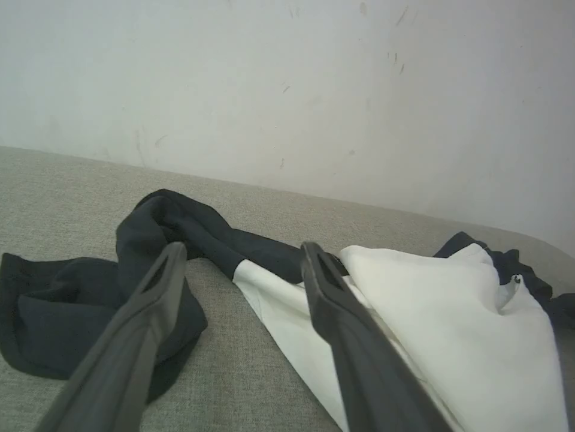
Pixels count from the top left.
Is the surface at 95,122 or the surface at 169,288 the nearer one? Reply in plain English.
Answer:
In the depth comparison of the surface at 95,122 and the surface at 169,288, the closer one is the surface at 169,288.
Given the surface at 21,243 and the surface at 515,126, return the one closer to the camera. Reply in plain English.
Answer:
Depth-wise, of the surface at 21,243 and the surface at 515,126, the nearer is the surface at 21,243.
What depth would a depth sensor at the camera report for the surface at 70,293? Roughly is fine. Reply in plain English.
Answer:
Looking through the camera, the surface at 70,293 is about 17 centimeters away.
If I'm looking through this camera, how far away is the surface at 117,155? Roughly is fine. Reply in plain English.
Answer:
The image puts the surface at 117,155 at a depth of 50 centimeters.
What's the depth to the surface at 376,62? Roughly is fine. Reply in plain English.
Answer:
The distance between the lens and the surface at 376,62 is 49 centimeters.
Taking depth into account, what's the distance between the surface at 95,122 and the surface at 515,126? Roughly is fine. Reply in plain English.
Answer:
In the real scene, the surface at 95,122 and the surface at 515,126 are separated by 76 centimeters, point to point.
